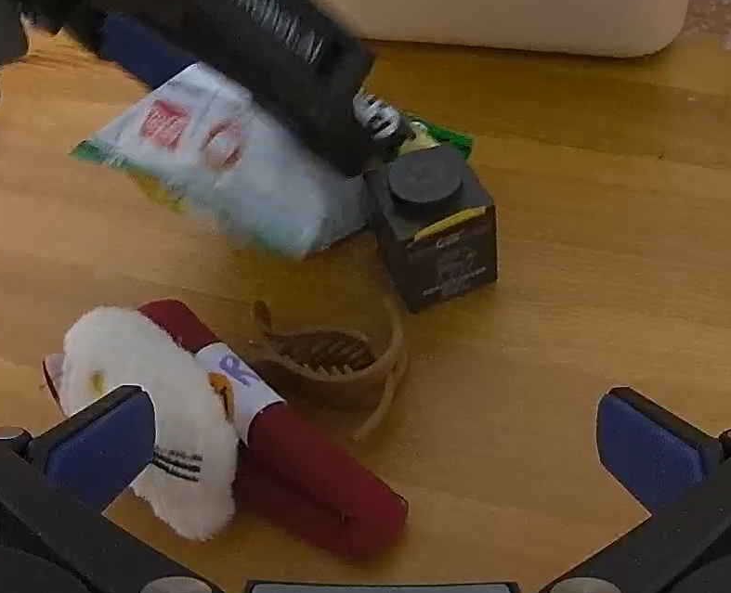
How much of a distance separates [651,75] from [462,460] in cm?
20.1

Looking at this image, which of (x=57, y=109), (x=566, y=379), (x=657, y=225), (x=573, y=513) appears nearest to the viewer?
(x=573, y=513)

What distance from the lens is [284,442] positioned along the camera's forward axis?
19.2 cm

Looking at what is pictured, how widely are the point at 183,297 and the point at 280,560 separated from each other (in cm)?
11.1

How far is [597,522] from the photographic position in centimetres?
19.6

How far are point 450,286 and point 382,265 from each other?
0.106 feet

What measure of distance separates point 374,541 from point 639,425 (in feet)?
0.330

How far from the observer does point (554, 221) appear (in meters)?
0.261

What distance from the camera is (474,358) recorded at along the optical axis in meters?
0.233

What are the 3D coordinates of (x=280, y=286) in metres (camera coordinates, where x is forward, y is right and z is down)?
(0.262, -0.031, -0.004)

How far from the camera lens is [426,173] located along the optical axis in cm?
21.7

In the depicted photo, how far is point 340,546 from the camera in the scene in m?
0.195

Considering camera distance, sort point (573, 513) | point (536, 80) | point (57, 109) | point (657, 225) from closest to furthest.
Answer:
point (573, 513) < point (657, 225) < point (536, 80) < point (57, 109)

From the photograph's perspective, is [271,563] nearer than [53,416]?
Yes

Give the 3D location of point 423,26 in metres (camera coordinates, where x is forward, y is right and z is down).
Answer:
(0.311, 0.026, -0.124)

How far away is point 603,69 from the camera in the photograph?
30.5 cm

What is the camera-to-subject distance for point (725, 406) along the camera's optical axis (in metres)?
0.208

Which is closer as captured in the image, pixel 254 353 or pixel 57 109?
pixel 254 353

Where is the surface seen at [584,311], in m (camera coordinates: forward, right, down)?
(0.237, 0.075, 0.005)

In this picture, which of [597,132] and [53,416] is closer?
[53,416]

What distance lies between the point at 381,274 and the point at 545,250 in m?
0.060

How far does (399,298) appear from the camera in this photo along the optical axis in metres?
0.247

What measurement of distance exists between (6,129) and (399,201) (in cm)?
26.8
